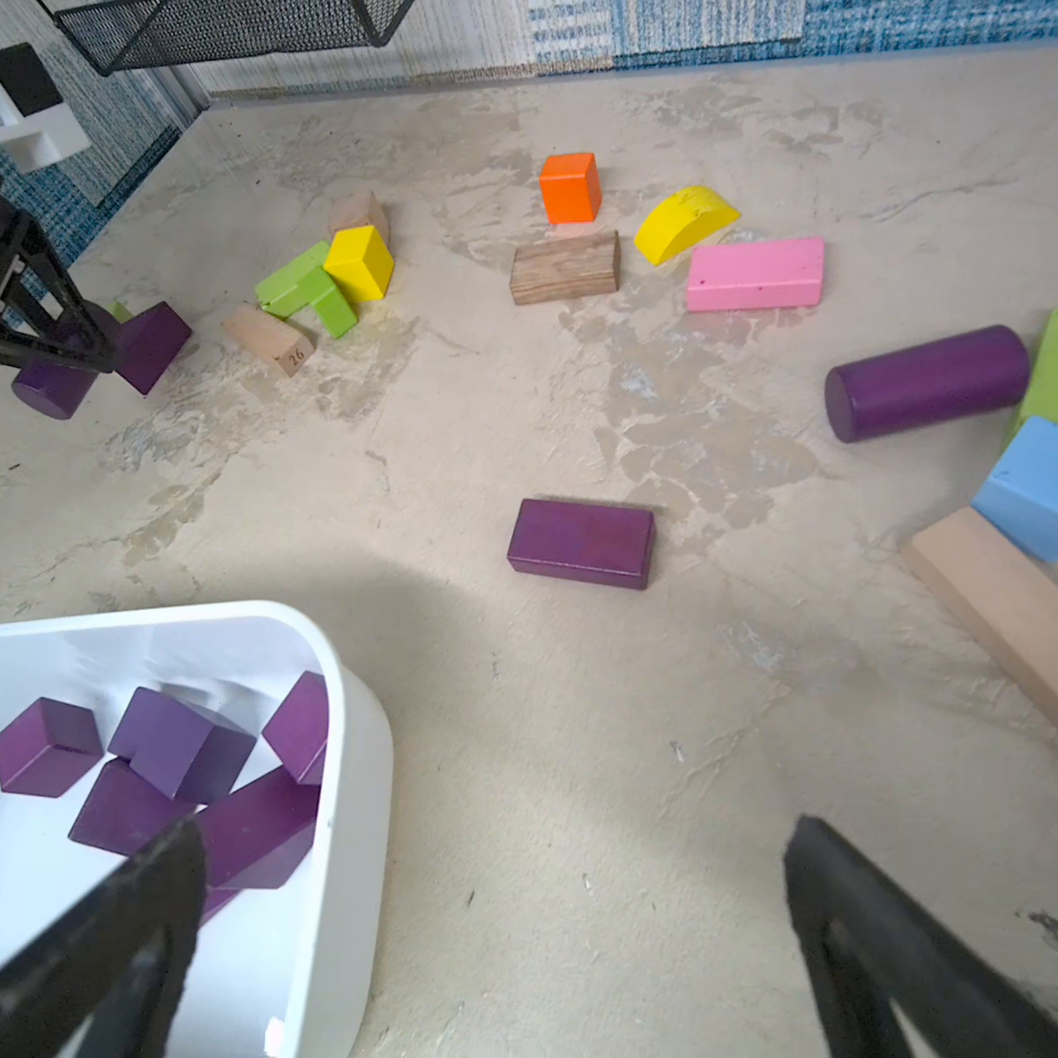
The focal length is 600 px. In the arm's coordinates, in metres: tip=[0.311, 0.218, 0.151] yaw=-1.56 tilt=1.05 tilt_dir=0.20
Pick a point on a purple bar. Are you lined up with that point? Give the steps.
Purple bar: pixel (962, 376)
Spot straight below the gripper: (621, 899)
Offset right in the image ≈ 0.147 m
Offset up in the image ≈ 0.156 m
Image right, in the arm's axes = (cos(yaw), sin(yaw)) = (cos(-1.56), sin(-1.56)) = (0.011, -1.000)
Image up, in the arm's axes = (-sin(yaw), cos(yaw)) = (1.000, 0.011)
Move = offset right × image right + offset up × image up = 0.147 × (0.011, -1.000) + 0.156 × (1.000, 0.011) = (0.158, -0.145) m
Goal = tip + move = (0.311, 0.218) + (0.158, -0.145) = (0.469, 0.073) m
Length of the move = √(0.158² + (-0.145)²) = 0.214 m
Lined up (within 0.02 m)? 0.214 ≥ 0.02, so no
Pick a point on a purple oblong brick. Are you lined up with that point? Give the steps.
Purple oblong brick: pixel (51, 740)
Spot straight below the gripper: (621, 899)
Offset right in the image ≈ -0.248 m
Offset up in the image ≈ 0.057 m
Image right, in the arm's axes = (cos(yaw), sin(yaw)) = (cos(-1.56), sin(-1.56)) = (0.011, -1.000)
Image up, in the arm's axes = (-sin(yaw), cos(yaw)) = (1.000, 0.011)
Move = offset right × image right + offset up × image up = -0.248 × (0.011, -1.000) + 0.057 × (1.000, 0.011) = (0.054, 0.249) m
Goal = tip + move = (0.311, 0.218) + (0.054, 0.249) = (0.365, 0.467) m
Length of the move = √(0.054² + 0.249²) = 0.255 m
Lined up (within 0.02 m)? 0.255 ≥ 0.02, so no
